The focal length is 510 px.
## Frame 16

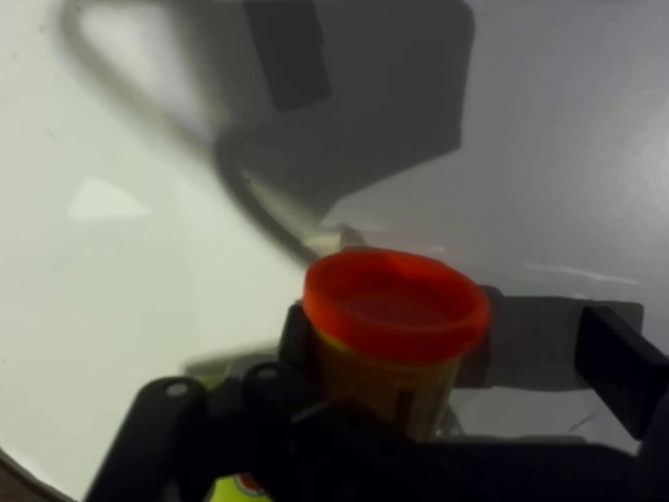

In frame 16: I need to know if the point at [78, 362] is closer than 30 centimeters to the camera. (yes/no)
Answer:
Yes.
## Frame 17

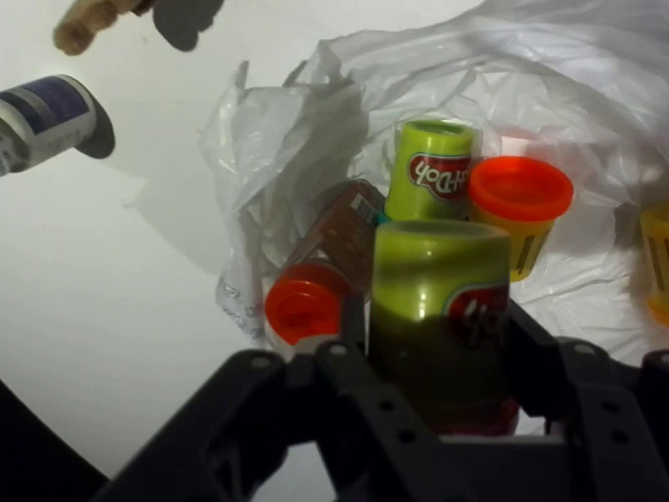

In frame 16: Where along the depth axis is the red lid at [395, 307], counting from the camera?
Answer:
14.8 centimeters.
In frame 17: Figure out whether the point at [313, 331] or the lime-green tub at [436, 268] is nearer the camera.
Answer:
The lime-green tub at [436, 268].
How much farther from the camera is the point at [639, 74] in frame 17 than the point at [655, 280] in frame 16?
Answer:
3.7 centimeters.
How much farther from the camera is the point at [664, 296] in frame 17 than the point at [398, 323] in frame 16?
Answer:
11.8 centimeters.
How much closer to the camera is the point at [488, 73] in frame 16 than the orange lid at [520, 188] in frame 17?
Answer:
10.7 centimeters.
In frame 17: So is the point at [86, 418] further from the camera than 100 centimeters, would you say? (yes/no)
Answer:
No.
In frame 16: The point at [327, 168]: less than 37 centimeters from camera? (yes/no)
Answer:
Yes.
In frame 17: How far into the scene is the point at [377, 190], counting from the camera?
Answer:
30.7 centimeters.
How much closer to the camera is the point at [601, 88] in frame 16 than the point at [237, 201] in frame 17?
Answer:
8.5 centimeters.
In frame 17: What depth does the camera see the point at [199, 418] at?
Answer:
9.9 centimeters.
